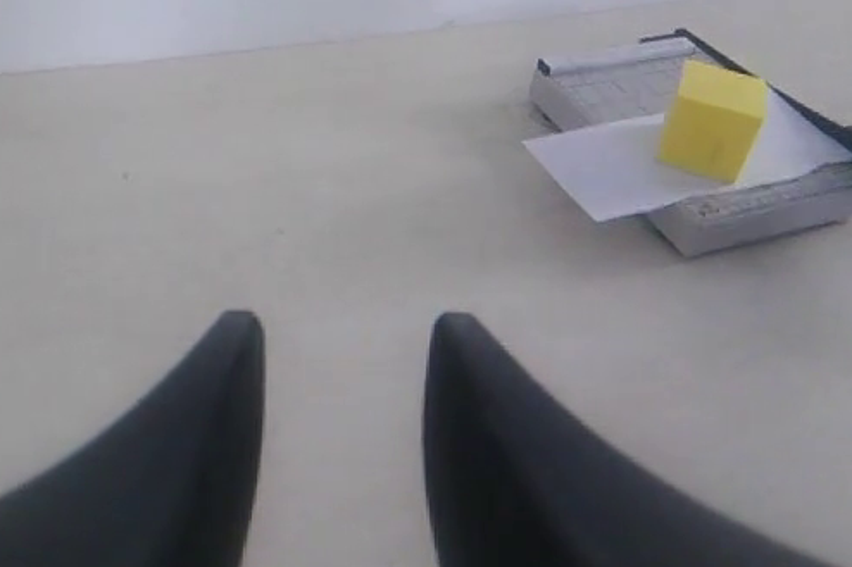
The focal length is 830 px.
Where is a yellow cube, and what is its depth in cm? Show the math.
Pixel: (718, 109)
Opposite edges: (696, 173), (730, 70)
Span in pixels = √((730 − 696)² + (173 − 70)²) = 108 px
Physical span ≈ 8.3 cm
Depth = focal length × physical span ÷ span in pixels = 830 × 8.3 ÷ 108 = 63.8 cm
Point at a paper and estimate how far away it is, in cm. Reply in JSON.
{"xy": [607, 166], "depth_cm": 64.6}
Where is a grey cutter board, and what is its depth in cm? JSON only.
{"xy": [620, 83], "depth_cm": 74.4}
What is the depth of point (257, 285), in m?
0.57
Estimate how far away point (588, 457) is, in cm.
7.8
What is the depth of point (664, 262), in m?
0.62
